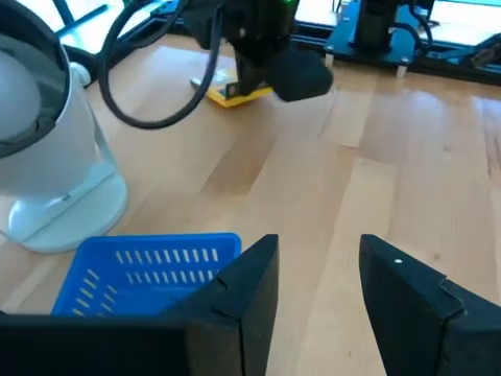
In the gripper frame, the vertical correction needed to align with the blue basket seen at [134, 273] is 3.6 inches down.
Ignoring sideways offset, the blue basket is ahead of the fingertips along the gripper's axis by 4.9 inches.
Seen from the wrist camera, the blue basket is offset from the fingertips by 5.1 inches left.
